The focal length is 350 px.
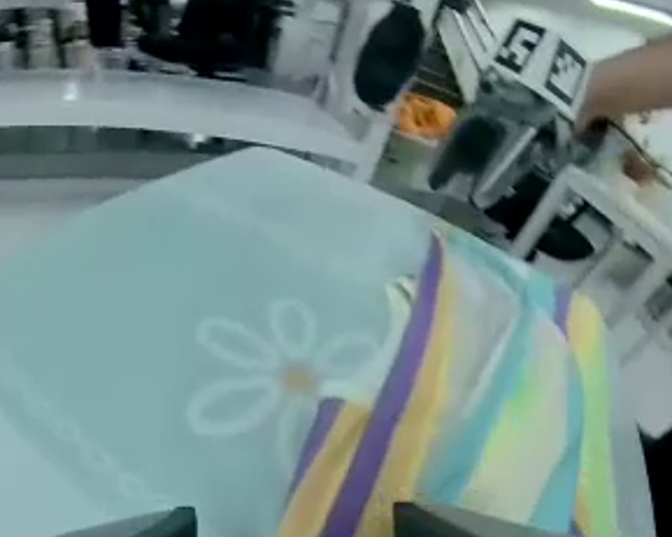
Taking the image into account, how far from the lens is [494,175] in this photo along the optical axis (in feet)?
1.10

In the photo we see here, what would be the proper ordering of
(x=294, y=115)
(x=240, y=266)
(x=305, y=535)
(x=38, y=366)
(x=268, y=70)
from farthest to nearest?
(x=268, y=70), (x=294, y=115), (x=240, y=266), (x=38, y=366), (x=305, y=535)

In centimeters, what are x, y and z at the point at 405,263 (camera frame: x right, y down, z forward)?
(8.0, -0.6, 40.6)

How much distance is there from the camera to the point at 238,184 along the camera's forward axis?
0.45 meters

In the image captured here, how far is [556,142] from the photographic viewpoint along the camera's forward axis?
1.103ft

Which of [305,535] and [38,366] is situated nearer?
[305,535]

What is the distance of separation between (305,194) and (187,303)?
10.51 inches

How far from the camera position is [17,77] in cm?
84.3

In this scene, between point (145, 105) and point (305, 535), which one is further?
point (145, 105)

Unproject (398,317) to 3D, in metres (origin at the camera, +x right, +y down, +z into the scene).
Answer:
(0.057, 0.043, 0.312)

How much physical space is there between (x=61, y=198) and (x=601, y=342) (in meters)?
1.60

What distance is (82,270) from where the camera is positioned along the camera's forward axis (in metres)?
0.24

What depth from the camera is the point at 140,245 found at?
0.29 m

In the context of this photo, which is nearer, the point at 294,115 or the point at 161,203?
the point at 161,203

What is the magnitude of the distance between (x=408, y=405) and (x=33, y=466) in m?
0.22

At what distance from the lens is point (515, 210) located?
5.503 feet

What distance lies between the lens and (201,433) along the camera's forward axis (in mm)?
173

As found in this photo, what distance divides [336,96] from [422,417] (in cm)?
131.2

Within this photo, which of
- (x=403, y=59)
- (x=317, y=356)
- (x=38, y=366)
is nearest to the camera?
(x=38, y=366)

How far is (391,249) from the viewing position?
0.42 metres

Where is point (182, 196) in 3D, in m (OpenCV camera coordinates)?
(-0.174, -0.088, 0.384)

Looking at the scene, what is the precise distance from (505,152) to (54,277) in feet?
1.37

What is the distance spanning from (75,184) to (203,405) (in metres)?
1.51
